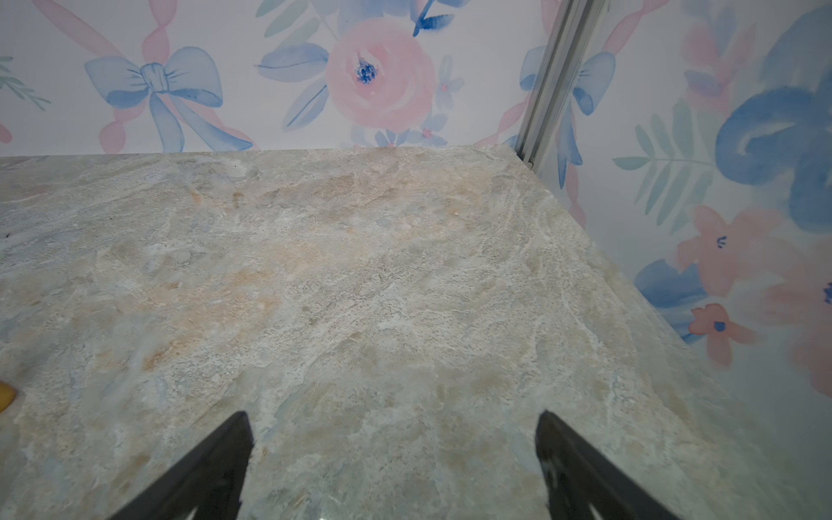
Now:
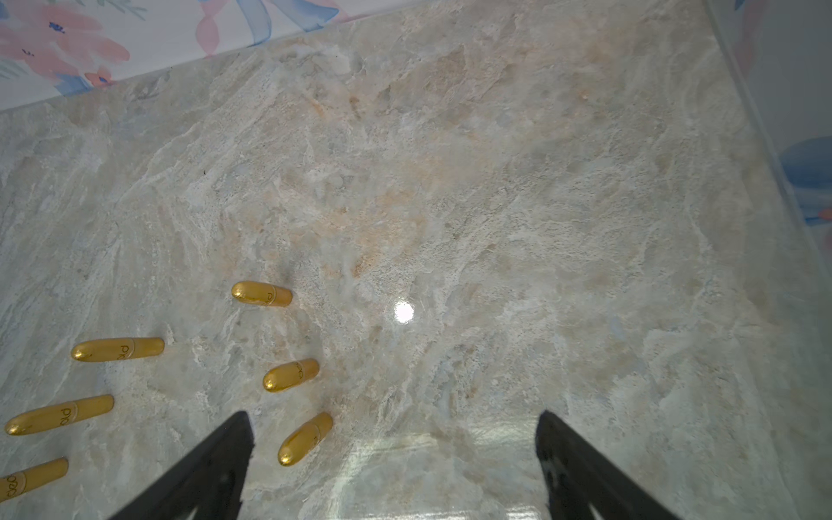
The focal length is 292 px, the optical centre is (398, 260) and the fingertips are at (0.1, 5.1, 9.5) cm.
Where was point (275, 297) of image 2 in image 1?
out of view
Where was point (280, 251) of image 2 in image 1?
[44, 331]
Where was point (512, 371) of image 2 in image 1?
out of view
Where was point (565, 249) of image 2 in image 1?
[445, 341]
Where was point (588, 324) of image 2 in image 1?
[482, 446]
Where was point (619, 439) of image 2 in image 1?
out of view
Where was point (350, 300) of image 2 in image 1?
[117, 408]
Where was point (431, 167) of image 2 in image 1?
[301, 251]
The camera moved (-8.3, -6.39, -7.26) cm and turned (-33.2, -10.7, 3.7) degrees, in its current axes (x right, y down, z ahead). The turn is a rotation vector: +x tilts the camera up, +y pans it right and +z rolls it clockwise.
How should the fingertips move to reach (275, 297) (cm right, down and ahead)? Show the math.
Match in image 1: out of view, so can't triangulate
Depth by eye ~ 27.6 cm
Right of the camera ~ -11.6 cm
Down from the camera ~ 3.3 cm
Offset = (right, down, depth) - fingertips = (-11.6, 3.3, 27.6) - (0.1, 5.1, 9.5) = (-11.7, -1.8, 18.1) cm
Is that point where the fingertips would close? no
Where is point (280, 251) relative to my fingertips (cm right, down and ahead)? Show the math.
Match in image 1: (44, 331)
Lens distortion: small
With the camera's turn undone = (44, 331) rotated by (33.2, 10.7, -3.7) degrees = (151, 177)
Disparity in x = 151 - 280 = -129 px
Pixels from centre = 151 - 398 = -247 px
Depth = (focal length * move right - pixels from centre * move ahead) / disparity = (292 * (-8.3) - (-247) * (-7.26)) / (-129) = (-2423.6 - 1793.22) / (-129) = -4216.82 / (-129) = 32.7 cm
Right of the camera = (x - centre x) * depth / focal length = (280 - 398) * 32.7 / 292 = -13.2 cm
Down from the camera = (y - centre y) * depth / focal length = (251 - 260) * 32.7 / 292 = -1.0 cm
Offset = (right, down, depth) - fingertips = (-13.2, -1.0, 32.7) - (0.1, 5.1, 9.5) = (-13.3, -6.1, 23.2) cm
Is that point where the fingertips would close? no
